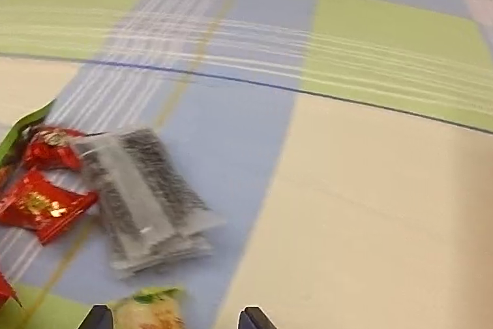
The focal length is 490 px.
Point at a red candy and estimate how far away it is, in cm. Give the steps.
Location: (50, 148)
Edge pixels: (51, 168), (55, 126)
Size in the image = sqrt((55 - 51)^2 + (168 - 126)^2) = 42 px
Physical size: about 2.2 cm
Distance = focal length * physical size / size in the image = 490 * 2.2 / 42 = 25.7 cm
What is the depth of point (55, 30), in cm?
37.7
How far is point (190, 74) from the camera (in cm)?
31.1
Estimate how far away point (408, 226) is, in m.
0.21
